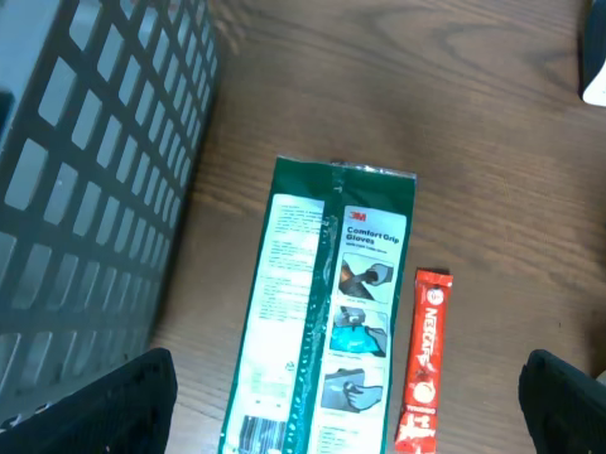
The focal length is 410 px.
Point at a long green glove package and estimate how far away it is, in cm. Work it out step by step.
Position in the image: (309, 395)
Edge pixels: (249, 304), (393, 321)
Size in the image = √((393 - 249)² + (321 - 304)²) = 145 px
Actual size ≈ 12.9 cm
Depth = focal length × actual size / size in the image = 410 × 12.9 / 145 = 36.5 cm
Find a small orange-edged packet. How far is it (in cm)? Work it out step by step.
Position in the image: (415, 436)
Edge pixels: (408, 360), (441, 364)
Size in the image = √((441 - 408)² + (364 - 360)²) = 33 px
Actual size ≈ 2.9 cm
Depth = focal length × actual size / size in the image = 410 × 2.9 / 33 = 36.0 cm
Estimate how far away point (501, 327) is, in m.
0.380
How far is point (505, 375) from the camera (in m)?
0.369
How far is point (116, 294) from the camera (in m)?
0.253
